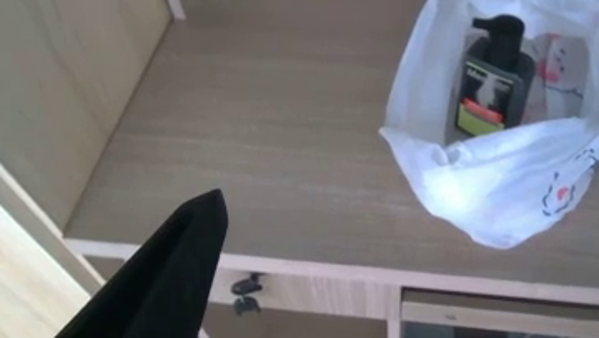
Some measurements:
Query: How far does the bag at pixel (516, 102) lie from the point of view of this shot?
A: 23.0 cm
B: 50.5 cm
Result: B: 50.5 cm
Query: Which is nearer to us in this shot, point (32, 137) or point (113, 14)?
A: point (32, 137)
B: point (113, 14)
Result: A: point (32, 137)
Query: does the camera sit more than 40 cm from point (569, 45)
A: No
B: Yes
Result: B: Yes
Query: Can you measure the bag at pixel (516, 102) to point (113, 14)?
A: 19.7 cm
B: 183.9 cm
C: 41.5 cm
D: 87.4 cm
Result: C: 41.5 cm
